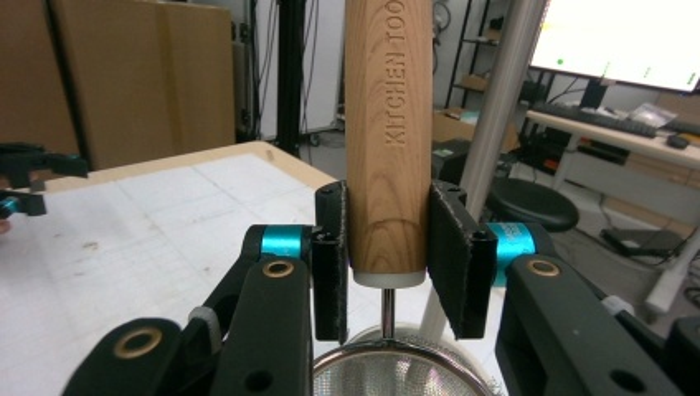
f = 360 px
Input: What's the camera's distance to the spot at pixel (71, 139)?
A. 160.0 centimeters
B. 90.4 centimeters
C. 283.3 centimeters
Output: A
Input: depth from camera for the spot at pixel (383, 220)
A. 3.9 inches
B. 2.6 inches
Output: A
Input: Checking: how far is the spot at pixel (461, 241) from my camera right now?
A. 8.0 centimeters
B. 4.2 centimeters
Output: A
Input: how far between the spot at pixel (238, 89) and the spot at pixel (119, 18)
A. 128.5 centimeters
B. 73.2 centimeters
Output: B
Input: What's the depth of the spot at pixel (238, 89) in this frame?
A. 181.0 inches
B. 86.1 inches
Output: B
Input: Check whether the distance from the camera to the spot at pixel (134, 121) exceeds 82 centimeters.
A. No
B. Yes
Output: B
